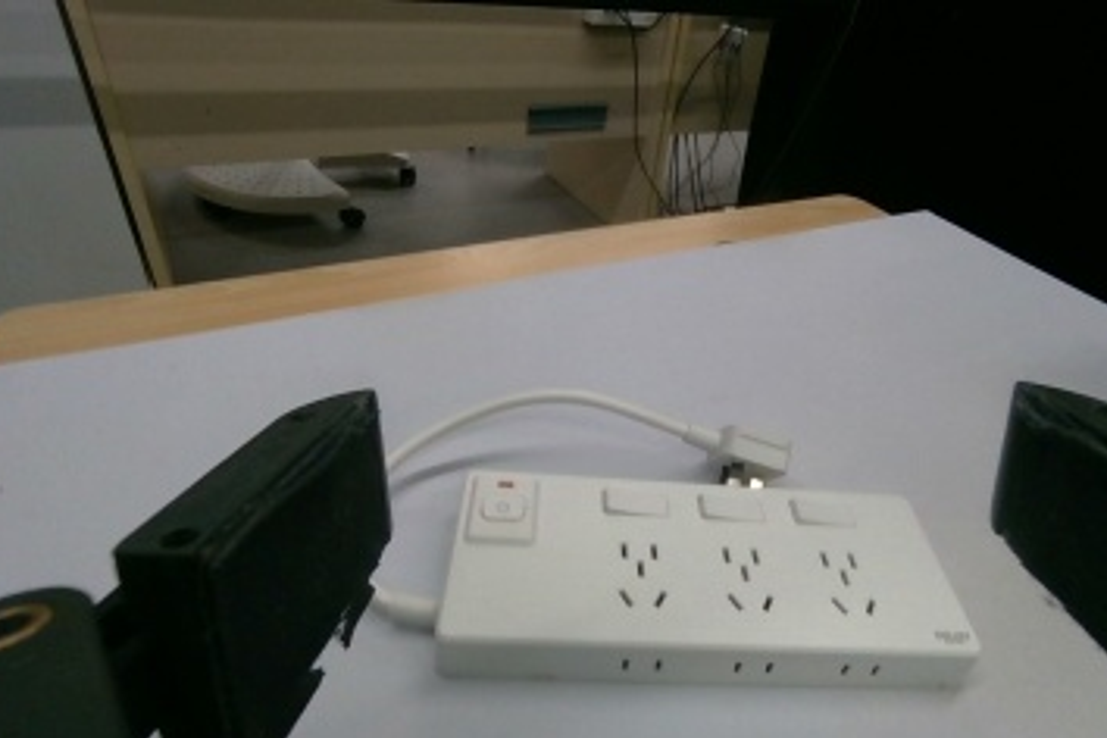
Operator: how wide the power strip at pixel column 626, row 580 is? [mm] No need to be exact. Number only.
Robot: 86
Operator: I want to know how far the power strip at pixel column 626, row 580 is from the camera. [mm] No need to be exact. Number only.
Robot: 270
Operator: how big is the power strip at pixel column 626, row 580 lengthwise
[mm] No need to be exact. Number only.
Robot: 210
